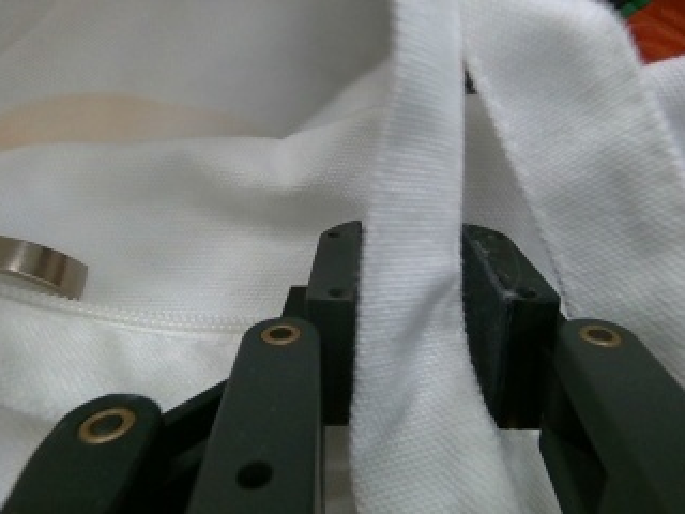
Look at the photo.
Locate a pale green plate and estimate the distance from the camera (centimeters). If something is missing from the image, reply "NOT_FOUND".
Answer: NOT_FOUND
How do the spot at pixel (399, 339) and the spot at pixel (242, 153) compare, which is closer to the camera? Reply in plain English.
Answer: Should be the spot at pixel (399, 339).
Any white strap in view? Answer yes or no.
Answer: Yes
